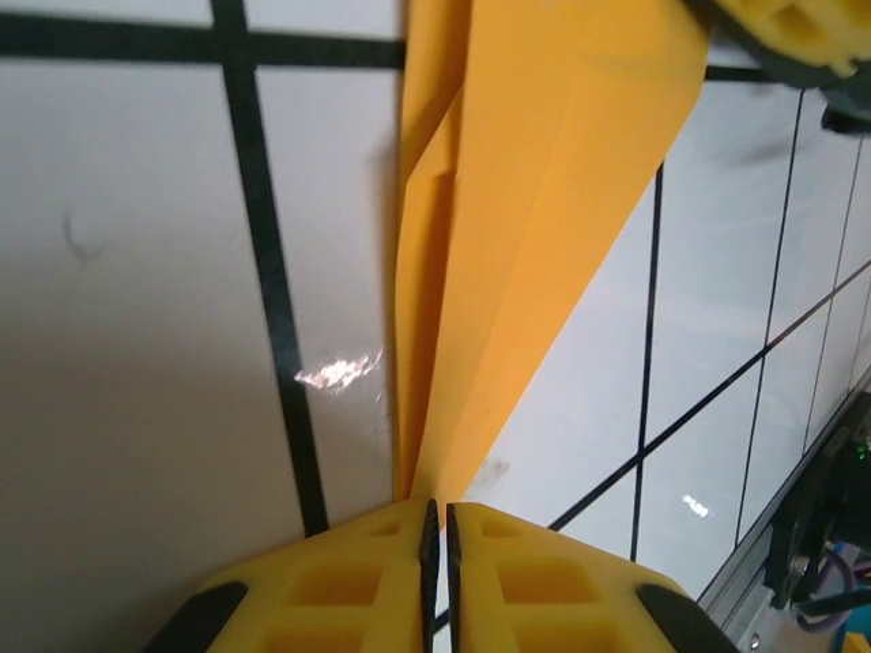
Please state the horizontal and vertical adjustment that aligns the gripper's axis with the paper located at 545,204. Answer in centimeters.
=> 1.9 centimeters to the right, 4.9 centimeters up
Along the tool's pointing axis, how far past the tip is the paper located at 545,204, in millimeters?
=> 31 millimeters
